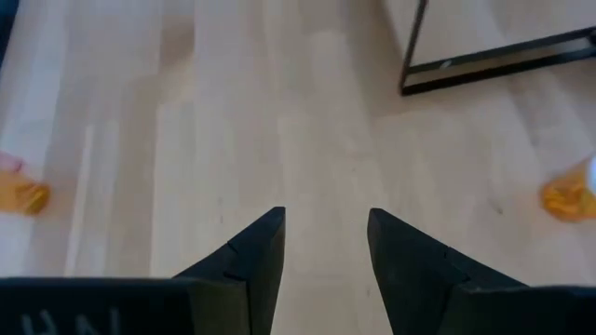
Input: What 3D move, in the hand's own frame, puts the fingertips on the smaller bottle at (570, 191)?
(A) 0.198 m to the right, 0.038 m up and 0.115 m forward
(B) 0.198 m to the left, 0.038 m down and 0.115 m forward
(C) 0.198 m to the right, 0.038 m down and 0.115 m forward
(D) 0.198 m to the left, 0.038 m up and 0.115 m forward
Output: C
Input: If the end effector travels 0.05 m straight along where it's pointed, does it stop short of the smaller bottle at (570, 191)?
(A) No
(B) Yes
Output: B
